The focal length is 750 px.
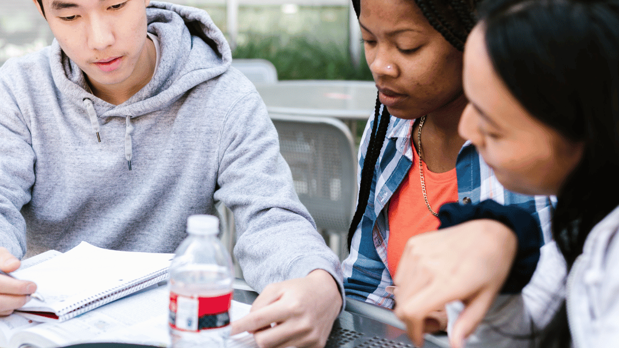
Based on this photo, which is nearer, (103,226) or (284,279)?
(284,279)

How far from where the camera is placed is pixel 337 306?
1.11 metres

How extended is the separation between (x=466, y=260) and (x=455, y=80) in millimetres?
629

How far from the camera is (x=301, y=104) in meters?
3.48

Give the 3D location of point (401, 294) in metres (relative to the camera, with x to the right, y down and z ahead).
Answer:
(0.10, 0.13, 0.80)

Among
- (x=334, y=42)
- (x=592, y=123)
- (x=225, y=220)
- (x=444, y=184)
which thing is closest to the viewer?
(x=592, y=123)

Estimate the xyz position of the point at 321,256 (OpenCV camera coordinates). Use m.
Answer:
(0.02, 0.13, 1.20)

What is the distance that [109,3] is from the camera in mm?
1401

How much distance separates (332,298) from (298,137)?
1345 mm

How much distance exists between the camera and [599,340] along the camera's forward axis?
0.61 meters

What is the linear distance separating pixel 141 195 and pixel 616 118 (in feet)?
3.55

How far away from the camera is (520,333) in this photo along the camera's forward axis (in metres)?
0.93

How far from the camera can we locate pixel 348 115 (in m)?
2.62

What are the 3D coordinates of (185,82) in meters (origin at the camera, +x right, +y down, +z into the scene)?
(-0.26, -0.19, 1.56)

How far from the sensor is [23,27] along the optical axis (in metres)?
5.45

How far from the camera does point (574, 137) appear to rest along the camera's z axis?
71 cm

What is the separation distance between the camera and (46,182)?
1.54m

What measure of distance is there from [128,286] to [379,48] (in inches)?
24.1

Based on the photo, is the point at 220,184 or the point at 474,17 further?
the point at 220,184

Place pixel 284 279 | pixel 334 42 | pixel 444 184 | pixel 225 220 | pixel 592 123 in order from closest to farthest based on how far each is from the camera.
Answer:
pixel 592 123, pixel 284 279, pixel 444 184, pixel 225 220, pixel 334 42

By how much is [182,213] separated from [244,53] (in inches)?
173

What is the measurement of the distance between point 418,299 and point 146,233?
3.03 ft

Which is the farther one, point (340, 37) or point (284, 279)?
point (340, 37)
